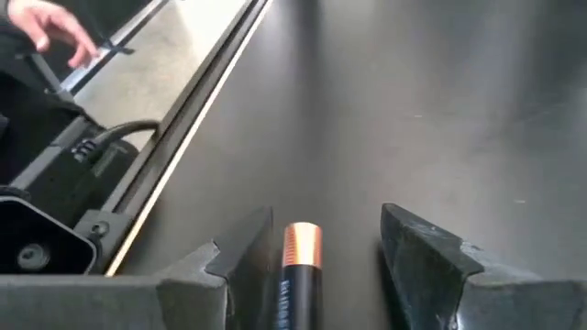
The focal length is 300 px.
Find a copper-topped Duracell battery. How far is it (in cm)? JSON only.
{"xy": [300, 283], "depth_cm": 9.8}
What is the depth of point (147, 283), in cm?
3.7
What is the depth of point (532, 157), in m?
0.141
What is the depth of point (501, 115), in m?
0.159
